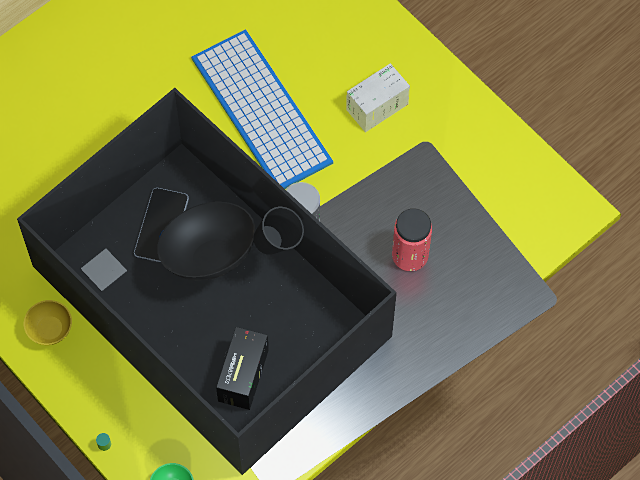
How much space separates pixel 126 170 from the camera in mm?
3737

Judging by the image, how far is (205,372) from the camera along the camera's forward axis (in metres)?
3.642

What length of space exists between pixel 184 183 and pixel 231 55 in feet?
0.993

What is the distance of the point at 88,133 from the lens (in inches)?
152.03

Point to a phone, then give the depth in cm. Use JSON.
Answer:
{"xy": [157, 220], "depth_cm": 376.7}

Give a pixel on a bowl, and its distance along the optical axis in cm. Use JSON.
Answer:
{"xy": [47, 322], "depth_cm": 368.5}

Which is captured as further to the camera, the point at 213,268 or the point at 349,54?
the point at 349,54

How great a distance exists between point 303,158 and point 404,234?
1.079ft

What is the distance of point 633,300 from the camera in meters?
4.543

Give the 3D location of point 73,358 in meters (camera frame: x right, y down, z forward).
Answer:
(-0.475, 0.229, 3.658)

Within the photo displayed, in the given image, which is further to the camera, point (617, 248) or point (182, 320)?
point (617, 248)

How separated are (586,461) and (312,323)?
0.664 m

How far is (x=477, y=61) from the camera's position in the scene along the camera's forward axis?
481.4 cm

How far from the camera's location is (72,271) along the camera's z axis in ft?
11.458

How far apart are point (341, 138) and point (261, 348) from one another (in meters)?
0.521

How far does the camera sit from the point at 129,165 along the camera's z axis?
12.243 feet

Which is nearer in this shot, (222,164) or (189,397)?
(189,397)

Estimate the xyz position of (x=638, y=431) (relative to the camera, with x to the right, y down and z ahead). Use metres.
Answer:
(0.690, 0.415, 4.110)

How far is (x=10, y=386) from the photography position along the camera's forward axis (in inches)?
175.08
